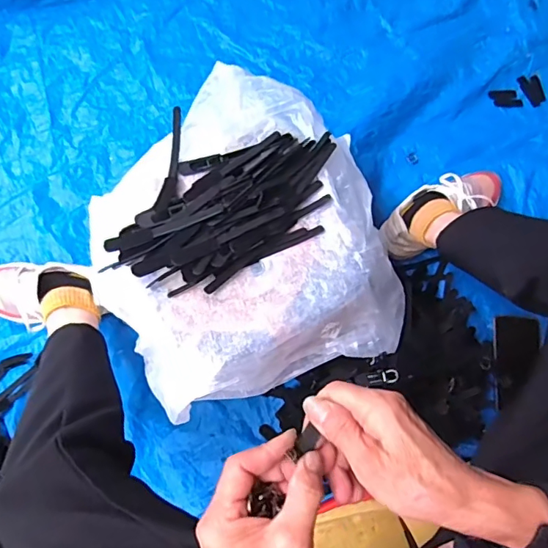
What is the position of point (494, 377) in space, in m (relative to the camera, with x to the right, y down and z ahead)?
(0.364, 0.171, 0.775)

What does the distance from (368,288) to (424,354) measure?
0.162 metres

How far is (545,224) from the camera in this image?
0.553 meters

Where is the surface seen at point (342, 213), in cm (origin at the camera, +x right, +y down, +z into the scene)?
(8.7, -7.3, 60.5)

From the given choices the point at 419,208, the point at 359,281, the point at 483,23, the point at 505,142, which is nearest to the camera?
the point at 359,281

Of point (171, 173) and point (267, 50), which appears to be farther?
point (267, 50)

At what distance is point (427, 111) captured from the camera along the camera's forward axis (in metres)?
0.934

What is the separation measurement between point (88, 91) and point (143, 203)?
497 millimetres

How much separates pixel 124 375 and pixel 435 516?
637mm

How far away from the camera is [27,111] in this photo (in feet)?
3.261

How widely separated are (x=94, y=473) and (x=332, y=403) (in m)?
0.303

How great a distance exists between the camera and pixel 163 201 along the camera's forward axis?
1.997 ft

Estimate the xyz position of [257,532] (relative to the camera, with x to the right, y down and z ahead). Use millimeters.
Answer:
(-9, 154, 285)

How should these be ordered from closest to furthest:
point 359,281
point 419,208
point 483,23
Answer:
1. point 359,281
2. point 419,208
3. point 483,23

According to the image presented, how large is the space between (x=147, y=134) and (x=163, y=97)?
0.083 meters

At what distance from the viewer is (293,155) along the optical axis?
2.066ft

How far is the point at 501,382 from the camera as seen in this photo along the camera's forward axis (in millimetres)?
772

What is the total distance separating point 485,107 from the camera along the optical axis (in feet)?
3.098

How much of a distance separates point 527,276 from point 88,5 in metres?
1.029

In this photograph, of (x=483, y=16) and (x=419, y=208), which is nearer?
(x=419, y=208)

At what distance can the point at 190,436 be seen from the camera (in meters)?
0.785

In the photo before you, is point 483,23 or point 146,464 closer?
point 146,464

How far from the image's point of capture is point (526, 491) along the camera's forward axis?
26.8 centimetres
